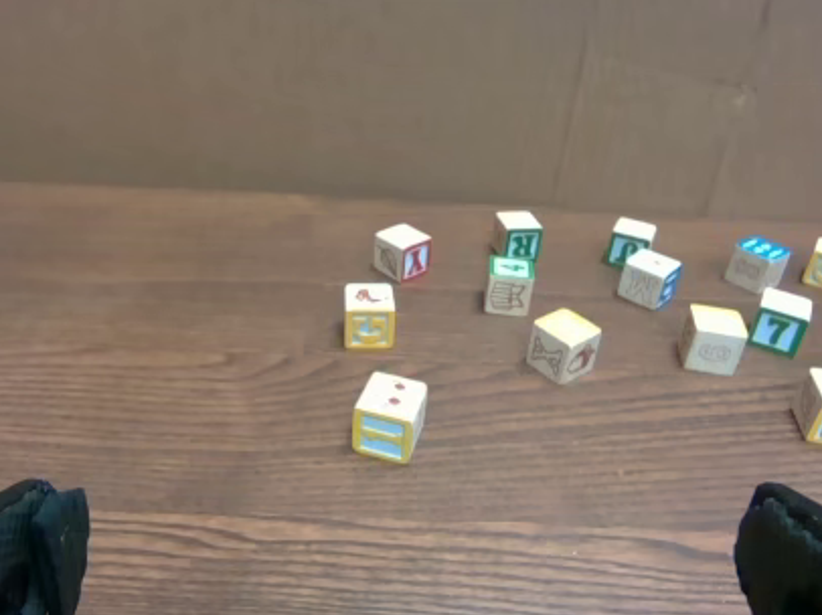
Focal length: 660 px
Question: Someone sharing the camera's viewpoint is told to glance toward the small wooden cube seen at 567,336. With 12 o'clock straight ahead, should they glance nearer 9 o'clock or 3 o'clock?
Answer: 3 o'clock

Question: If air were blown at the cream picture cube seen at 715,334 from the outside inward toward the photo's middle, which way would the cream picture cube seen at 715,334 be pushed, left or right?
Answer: Left

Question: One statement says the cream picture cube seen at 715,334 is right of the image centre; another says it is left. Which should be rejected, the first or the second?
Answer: The second

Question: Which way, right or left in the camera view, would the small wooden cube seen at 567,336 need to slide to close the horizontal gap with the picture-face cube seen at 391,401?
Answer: Left

